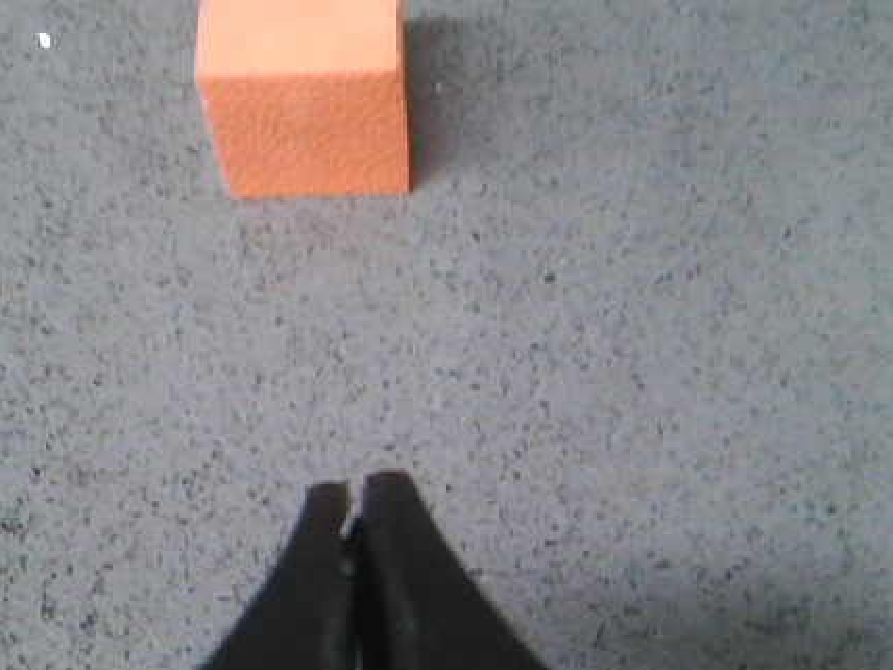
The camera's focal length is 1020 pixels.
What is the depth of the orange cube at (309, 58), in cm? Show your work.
Physical span ≈ 5.7 cm
Endpoints: (196, 64), (400, 55)
Span in the image = √((400 − 196)² + (64 − 55)²) = 204 px
Depth = focal length × physical span / span in the image = 1020 × 5.7 / 204 = 28.5 cm
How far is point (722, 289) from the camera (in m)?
0.307
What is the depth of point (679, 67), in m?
0.354
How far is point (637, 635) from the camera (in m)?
0.256
